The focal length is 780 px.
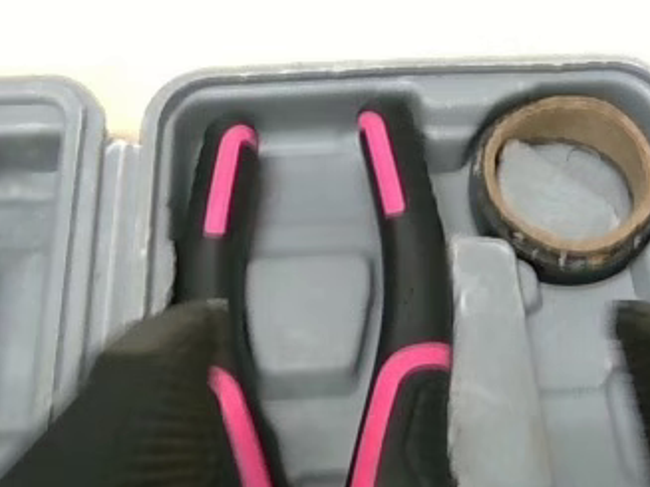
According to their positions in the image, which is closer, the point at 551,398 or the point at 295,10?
the point at 551,398

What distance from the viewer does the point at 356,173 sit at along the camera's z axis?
175 millimetres

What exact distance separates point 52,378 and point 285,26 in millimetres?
107

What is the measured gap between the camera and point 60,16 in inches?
8.12

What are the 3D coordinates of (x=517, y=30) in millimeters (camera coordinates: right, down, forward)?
(50, -55, 201)

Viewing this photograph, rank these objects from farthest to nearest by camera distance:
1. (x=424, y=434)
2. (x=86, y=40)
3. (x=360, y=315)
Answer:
(x=86, y=40)
(x=360, y=315)
(x=424, y=434)

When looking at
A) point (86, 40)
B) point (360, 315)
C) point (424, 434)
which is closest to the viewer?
point (424, 434)

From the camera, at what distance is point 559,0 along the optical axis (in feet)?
0.677

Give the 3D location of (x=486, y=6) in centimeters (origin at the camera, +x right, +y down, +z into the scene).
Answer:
(4.3, -6.3, 20.5)

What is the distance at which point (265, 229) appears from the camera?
0.169m

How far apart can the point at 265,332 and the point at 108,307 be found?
0.032 metres

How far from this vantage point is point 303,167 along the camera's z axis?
0.176m

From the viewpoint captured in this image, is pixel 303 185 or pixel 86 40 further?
pixel 86 40

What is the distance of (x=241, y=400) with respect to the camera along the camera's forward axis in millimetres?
141

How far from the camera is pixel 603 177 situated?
0.172 meters

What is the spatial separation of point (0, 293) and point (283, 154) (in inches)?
2.64

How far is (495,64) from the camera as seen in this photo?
0.579ft

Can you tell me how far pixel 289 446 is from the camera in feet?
0.485

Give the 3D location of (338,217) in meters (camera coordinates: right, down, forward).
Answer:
(0.003, -0.005, 0.170)

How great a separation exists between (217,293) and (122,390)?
78 mm

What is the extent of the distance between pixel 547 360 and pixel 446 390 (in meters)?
0.025

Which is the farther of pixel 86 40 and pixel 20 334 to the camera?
pixel 86 40

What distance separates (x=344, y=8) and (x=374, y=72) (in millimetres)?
36
